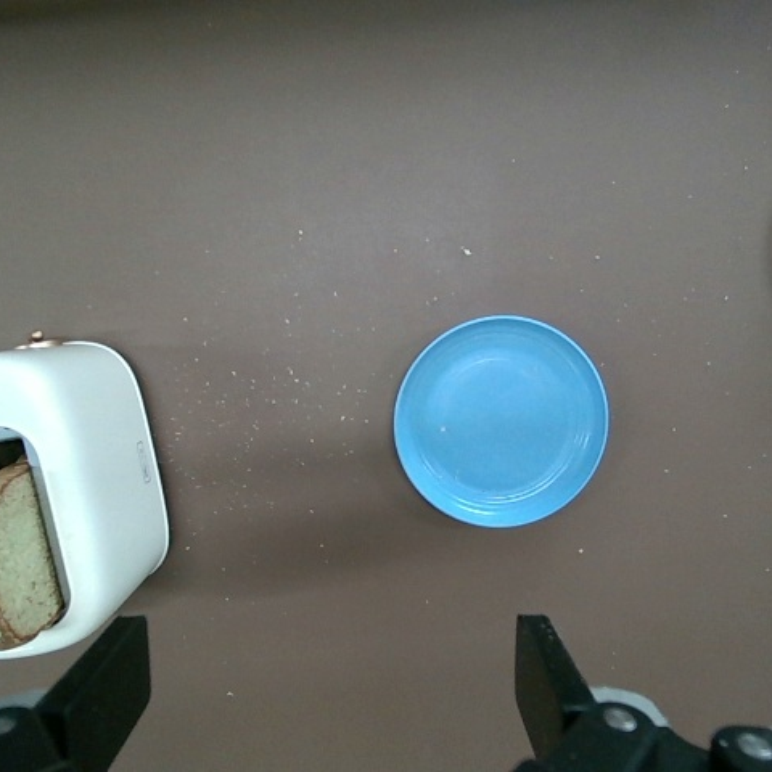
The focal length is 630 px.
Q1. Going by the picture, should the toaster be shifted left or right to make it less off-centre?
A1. Right.

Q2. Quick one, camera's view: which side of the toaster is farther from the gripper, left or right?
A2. Left.

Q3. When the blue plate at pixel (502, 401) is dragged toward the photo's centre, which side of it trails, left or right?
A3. Right.

